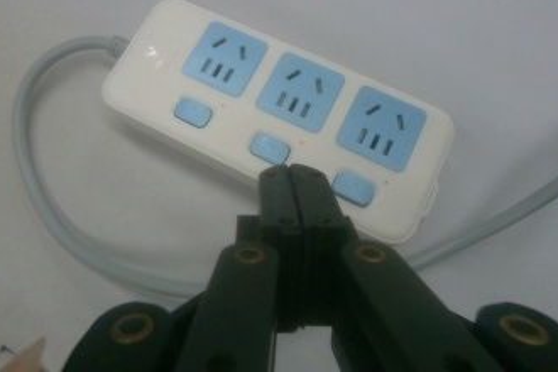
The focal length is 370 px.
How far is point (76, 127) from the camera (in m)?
0.21
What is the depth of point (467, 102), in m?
0.20
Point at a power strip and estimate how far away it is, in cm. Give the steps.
Location: (305, 93)
Opposite edges: (127, 49), (436, 186)
Size in pixels = √((436 − 127)² + (186 − 49)²) = 338 px
Physical size ≈ 16.4 cm
Distance = focal length × physical size ÷ size in pixels = 370 × 16.4 ÷ 338 = 18.0 cm
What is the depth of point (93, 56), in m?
0.22
